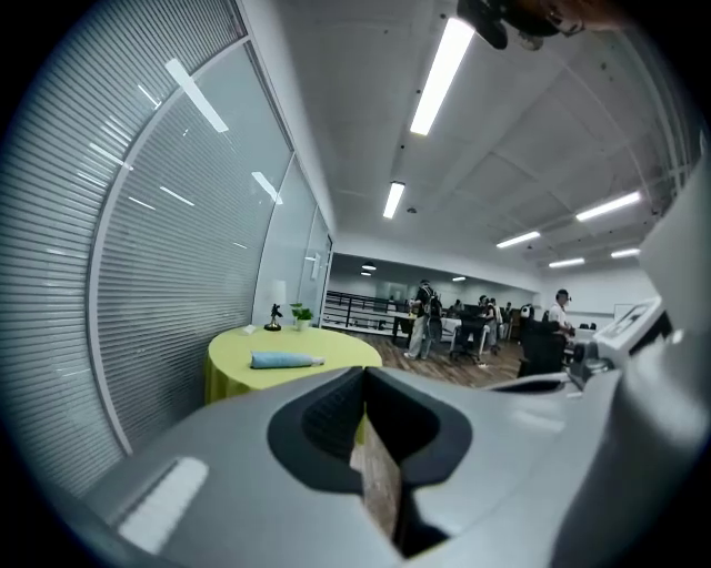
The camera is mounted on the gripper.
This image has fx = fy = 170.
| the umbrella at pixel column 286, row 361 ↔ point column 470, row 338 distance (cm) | 354 |
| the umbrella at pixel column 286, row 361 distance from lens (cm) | 66 |
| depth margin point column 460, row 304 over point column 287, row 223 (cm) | 349 |
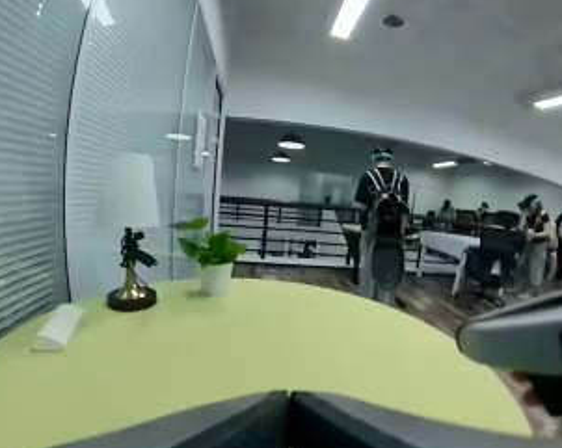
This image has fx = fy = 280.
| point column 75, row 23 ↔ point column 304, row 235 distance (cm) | 408 |
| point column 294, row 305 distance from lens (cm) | 76 |
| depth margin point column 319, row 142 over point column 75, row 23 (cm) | 404 |
